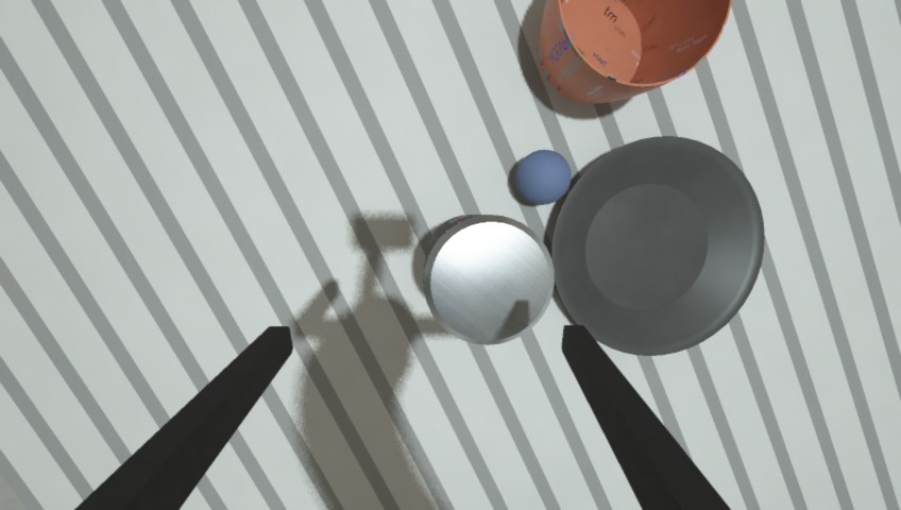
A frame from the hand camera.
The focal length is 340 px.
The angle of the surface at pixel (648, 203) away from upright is 90°.
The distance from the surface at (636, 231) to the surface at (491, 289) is 18.5 cm.
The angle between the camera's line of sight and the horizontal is 82°.
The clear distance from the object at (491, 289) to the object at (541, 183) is 2.8 cm.
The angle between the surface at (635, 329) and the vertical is 62°.
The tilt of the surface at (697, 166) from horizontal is 28°.
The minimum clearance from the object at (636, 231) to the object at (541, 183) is 0.5 cm.
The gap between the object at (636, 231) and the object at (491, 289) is 3.0 cm.
